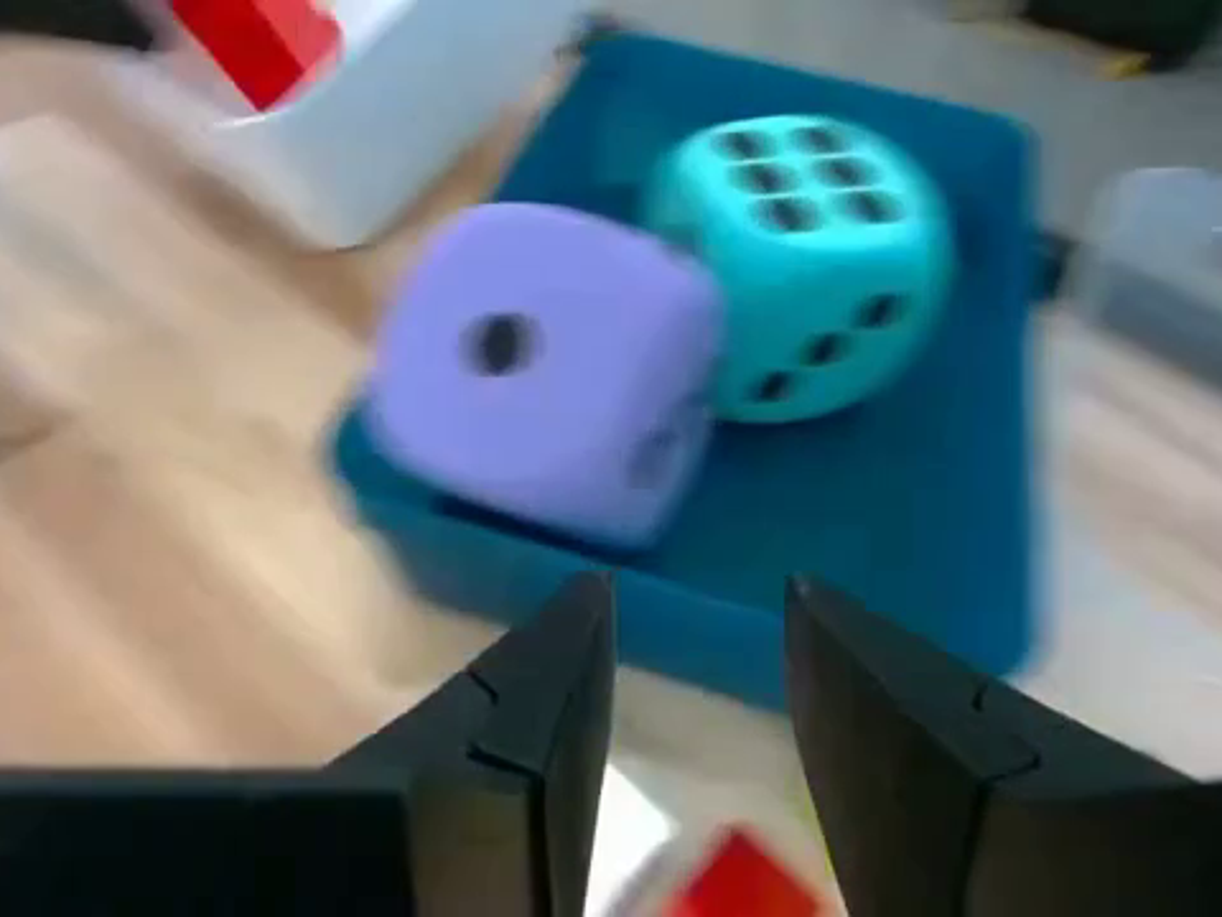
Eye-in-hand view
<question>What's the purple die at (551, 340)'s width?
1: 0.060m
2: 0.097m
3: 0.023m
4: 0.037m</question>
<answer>2: 0.097m</answer>
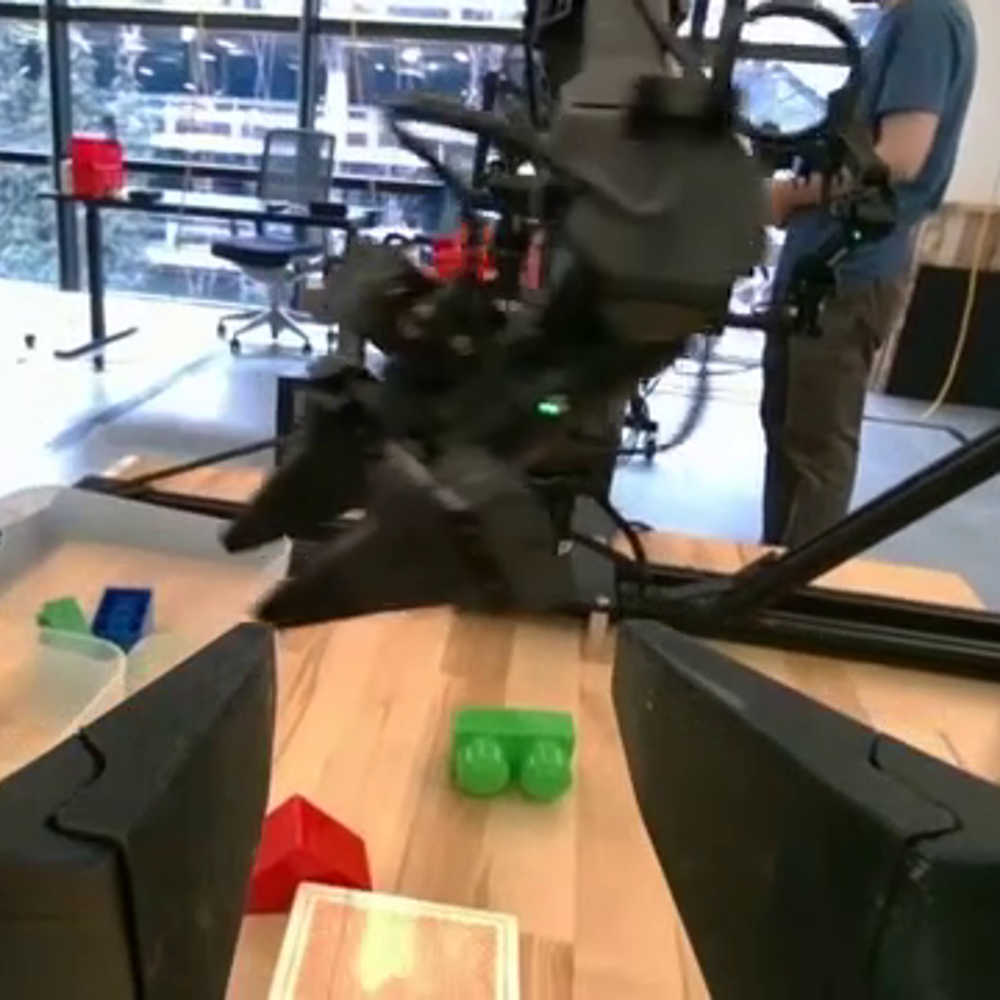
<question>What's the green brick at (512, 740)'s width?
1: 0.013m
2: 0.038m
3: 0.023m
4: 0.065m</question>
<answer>2: 0.038m</answer>
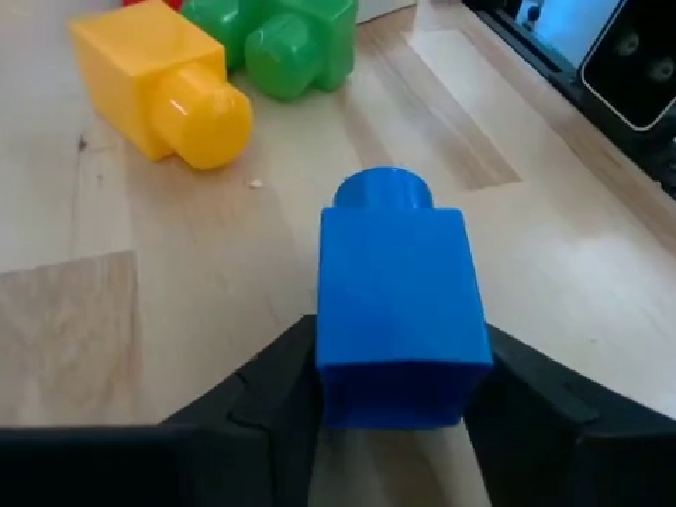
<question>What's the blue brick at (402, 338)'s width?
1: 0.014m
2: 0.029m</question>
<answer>2: 0.029m</answer>
